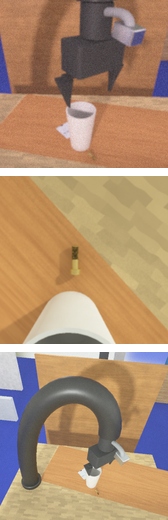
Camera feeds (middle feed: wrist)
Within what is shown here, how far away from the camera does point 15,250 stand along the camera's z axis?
30.2cm

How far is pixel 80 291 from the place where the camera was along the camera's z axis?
1.020 feet

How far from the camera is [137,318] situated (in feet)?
1.04

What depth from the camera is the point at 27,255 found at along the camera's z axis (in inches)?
11.95

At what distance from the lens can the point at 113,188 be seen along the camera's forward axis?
0.967 feet

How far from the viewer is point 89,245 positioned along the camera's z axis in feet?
0.99

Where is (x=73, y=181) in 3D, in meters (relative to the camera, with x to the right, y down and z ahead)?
(-0.009, -0.065, 0.293)

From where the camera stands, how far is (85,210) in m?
0.30

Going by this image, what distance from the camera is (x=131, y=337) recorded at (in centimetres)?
32.0

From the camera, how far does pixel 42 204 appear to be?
0.29 meters
